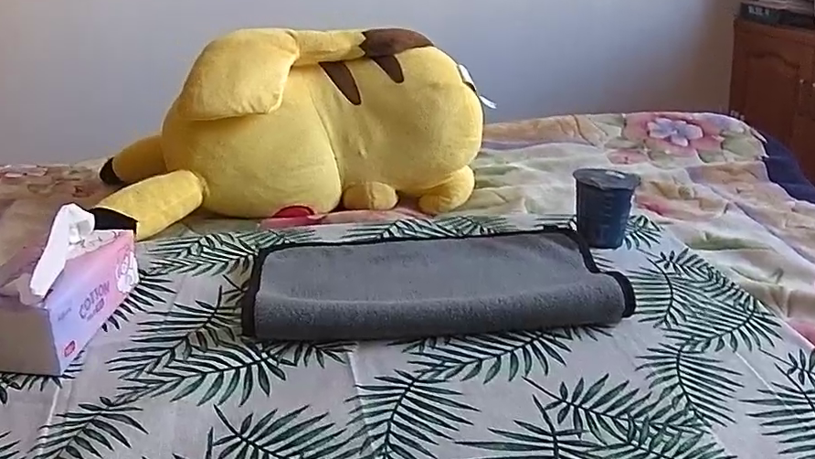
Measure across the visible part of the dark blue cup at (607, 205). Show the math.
Actual span ≈ 7.7 cm
Opposite edges: (607, 168), (607, 248)
Span in the image = 248 − 168 = 80 px
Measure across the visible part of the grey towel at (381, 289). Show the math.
Actual span ≈ 27.6 cm
Opposite edges: (245, 299), (617, 274)
Span in the image = √((617 − 245)² + (299 − 274)²) = 373 px
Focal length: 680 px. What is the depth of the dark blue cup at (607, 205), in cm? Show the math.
Distance = focal length × actual span ÷ span in the image = 680 × 7.7 ÷ 80 = 65.5 cm
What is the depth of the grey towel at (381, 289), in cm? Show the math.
Distance = focal length × actual span ÷ span in the image = 680 × 27.6 ÷ 373 = 50.3 cm
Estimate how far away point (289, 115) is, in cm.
71.4
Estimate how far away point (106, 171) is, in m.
0.876
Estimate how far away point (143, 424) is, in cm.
36.8
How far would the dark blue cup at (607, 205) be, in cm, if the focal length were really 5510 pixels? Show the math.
Distance = focal length × actual span ÷ span in the image = 5510 × 7.7 ÷ 80 = 530.3 cm
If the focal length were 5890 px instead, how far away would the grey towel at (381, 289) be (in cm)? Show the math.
Distance = focal length × actual span ÷ span in the image = 5890 × 27.6 ÷ 373 = 435.8 cm
